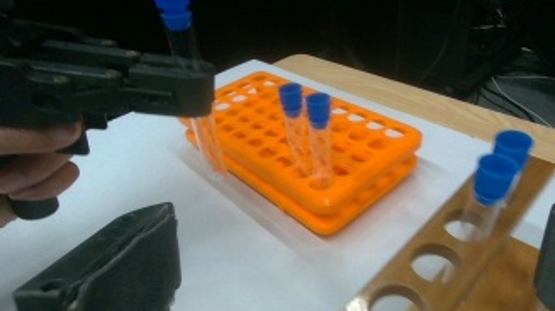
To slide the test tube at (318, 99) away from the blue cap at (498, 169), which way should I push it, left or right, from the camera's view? left
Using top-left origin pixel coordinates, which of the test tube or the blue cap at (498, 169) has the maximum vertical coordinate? the blue cap
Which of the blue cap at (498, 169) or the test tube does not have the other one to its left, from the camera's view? the test tube
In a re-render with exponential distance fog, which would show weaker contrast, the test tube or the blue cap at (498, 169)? the test tube
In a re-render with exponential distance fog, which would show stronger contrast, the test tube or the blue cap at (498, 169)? the blue cap
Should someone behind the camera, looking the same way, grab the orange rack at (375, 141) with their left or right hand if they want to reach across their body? left
